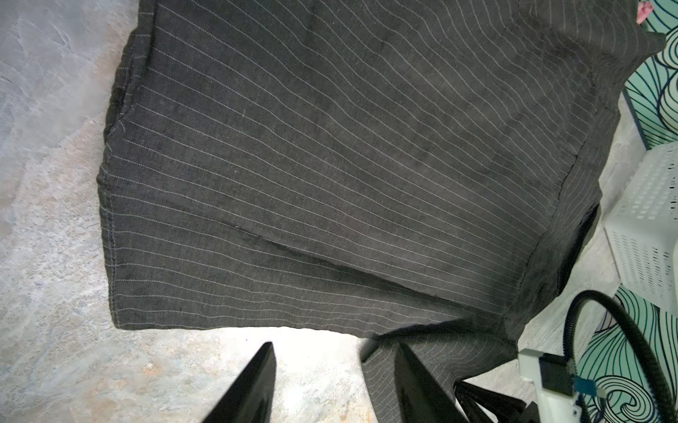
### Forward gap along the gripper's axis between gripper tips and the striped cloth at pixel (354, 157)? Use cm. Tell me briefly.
Around 17.4 centimeters to go.

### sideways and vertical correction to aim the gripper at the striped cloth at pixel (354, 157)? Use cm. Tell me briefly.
Translate 2.2 centimeters right and 3.0 centimeters up.

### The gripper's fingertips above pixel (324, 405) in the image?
Yes.

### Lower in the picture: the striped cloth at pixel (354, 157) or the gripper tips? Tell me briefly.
In the picture, the gripper tips appear lower than the striped cloth at pixel (354, 157).

